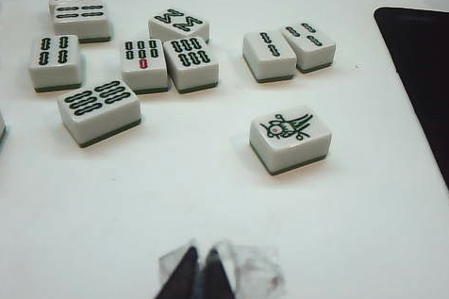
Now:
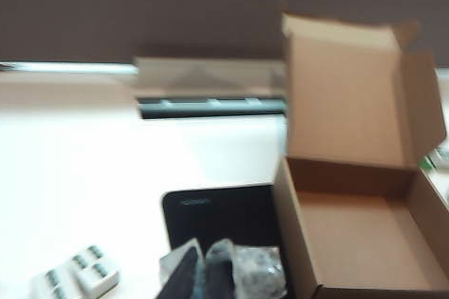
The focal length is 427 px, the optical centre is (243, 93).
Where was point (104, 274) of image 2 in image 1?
[319, 44]
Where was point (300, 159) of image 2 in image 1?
out of view
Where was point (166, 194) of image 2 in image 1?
[381, 9]
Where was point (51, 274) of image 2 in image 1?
[263, 34]
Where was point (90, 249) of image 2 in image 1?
[302, 25]
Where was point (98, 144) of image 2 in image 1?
out of view
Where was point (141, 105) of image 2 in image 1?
out of view
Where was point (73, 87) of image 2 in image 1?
out of view
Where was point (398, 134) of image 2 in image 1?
out of view
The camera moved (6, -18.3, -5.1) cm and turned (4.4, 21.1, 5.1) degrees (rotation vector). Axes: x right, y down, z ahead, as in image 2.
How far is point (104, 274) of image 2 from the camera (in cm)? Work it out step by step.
Same point in image 1: (319, 44)
Lens distortion: small
With the camera's turn undone = (319, 44) rotated by (-4.4, -21.1, -5.1) degrees = (157, 78)
Parallax in y = 78 − 274 = -196 px
Pixels from centre = 78 − 93 = -15 px
Depth = (focal length × move down − pixels from centre × move ahead) / parallax = (427 × (-18.3) − (-15) × (-5.1)) / (-196) = (-7814.1 − 76.5) / (-196) = -7890.6 / (-196) = 40.3 cm
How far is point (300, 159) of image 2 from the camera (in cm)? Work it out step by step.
Same point in image 1: out of view, so can't triangulate
Depth by eye ≈ 54.9 cm
